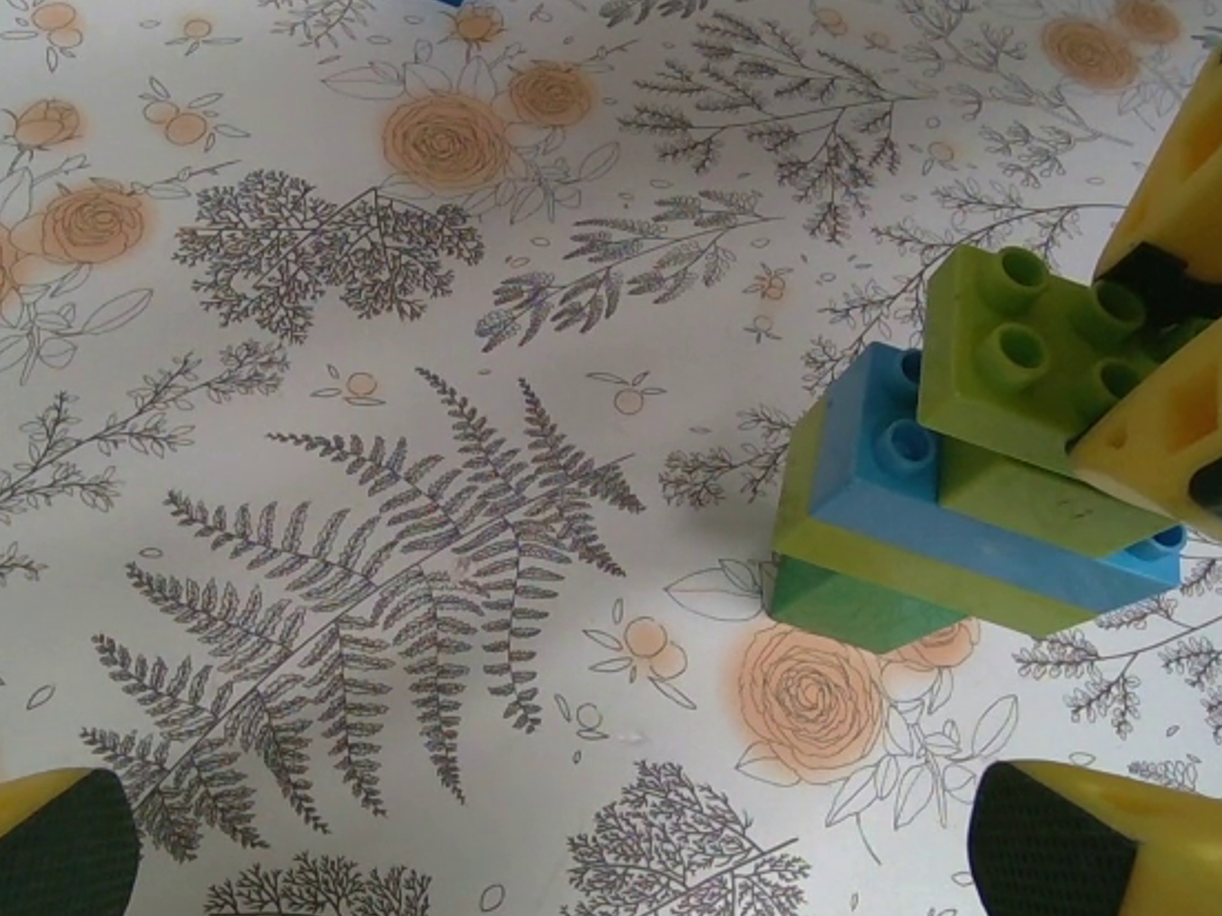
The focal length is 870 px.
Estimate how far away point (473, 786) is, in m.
0.196
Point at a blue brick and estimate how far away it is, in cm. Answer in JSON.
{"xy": [877, 466], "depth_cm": 15.6}
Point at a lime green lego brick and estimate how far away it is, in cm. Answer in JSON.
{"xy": [1036, 353], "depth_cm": 12.7}
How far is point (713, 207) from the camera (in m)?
0.275
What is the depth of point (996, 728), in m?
0.219
